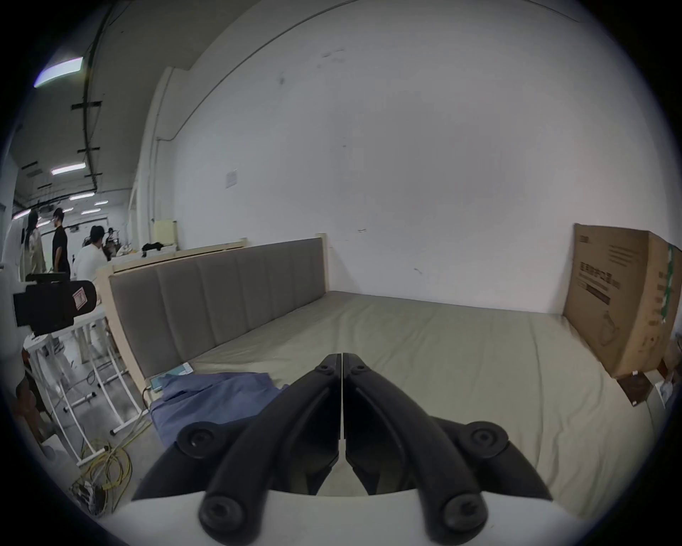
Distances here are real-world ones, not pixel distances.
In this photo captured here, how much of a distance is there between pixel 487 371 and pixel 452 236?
69.6cm

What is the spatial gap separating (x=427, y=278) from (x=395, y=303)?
22.3cm

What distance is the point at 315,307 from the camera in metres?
1.054

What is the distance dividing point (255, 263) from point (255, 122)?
153.0cm

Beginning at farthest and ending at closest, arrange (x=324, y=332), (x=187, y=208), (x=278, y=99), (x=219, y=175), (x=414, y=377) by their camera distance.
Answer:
(x=187, y=208)
(x=219, y=175)
(x=278, y=99)
(x=324, y=332)
(x=414, y=377)

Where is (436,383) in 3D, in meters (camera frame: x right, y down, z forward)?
(0.260, 0.297, 0.456)

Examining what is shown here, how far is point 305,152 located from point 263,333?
46.73 inches

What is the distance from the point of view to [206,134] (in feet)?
6.167

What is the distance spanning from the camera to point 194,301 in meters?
0.583

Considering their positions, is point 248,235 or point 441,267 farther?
point 248,235

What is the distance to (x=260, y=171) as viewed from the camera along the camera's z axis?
58.51 inches

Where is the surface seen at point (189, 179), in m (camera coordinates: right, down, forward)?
(-2.286, -1.414, 2.269)

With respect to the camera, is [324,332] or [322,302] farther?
[322,302]

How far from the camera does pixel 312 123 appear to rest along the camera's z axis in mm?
1159

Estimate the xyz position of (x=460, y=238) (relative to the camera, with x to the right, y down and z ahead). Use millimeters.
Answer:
(612, -178, 910)

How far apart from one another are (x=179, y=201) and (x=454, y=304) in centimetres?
402.9

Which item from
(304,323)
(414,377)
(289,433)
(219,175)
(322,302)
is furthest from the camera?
(219,175)

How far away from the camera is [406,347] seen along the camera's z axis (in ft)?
2.114

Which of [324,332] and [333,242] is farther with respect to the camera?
[333,242]

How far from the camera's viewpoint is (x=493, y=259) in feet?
2.753

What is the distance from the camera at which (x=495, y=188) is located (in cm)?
75.5

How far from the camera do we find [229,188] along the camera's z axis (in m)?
1.744

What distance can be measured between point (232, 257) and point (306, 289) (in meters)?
0.498
